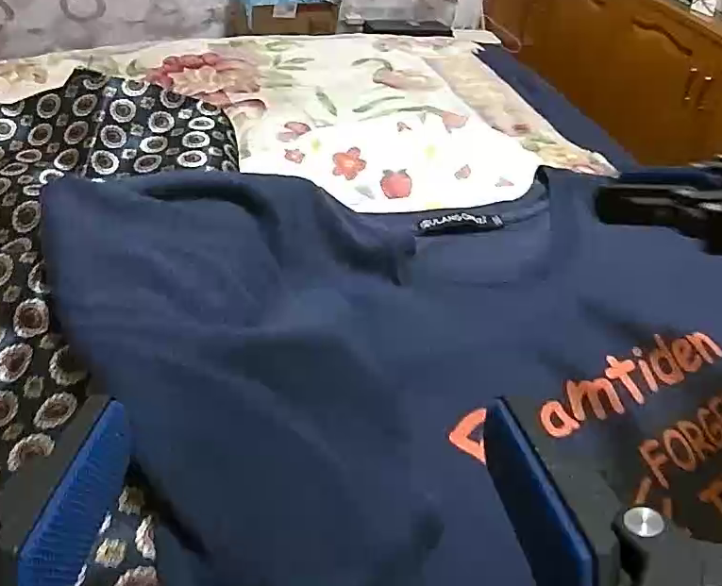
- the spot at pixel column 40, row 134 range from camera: 10.6 inches.
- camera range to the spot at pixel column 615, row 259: 14.4 inches.
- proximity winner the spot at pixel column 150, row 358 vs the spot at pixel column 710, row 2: The spot at pixel column 150, row 358.
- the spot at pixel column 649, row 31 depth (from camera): 54.4 inches.
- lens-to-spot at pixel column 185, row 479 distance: 6.2 inches.
